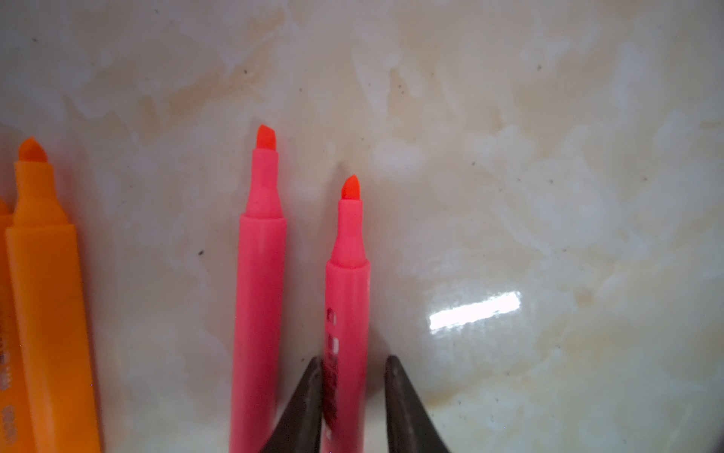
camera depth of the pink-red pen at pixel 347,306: 8.2 centimetres
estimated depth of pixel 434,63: 8.2 centimetres
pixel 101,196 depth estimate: 9.1 centimetres
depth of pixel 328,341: 8.6 centimetres
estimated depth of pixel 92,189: 9.1 centimetres
